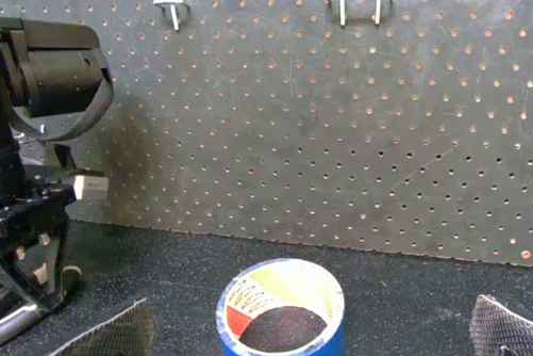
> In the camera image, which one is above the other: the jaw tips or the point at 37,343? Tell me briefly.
The jaw tips appear above the point at 37,343 in the camera image.
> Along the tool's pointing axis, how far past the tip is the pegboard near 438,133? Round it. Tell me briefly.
Something like 9 inches.
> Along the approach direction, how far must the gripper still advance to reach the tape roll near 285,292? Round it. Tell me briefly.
Around 6 inches to go.
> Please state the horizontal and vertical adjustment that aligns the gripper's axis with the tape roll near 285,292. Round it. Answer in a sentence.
Move 1 inch left and 5 inches down.
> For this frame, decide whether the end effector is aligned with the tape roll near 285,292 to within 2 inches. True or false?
False.
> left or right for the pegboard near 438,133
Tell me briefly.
Confirmed: right.
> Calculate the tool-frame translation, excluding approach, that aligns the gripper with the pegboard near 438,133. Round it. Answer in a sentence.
The gripper should go 4 inches right and 1 inch down.
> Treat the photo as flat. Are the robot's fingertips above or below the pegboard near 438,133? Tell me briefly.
In the photo, the robot's fingertips are below the pegboard near 438,133.
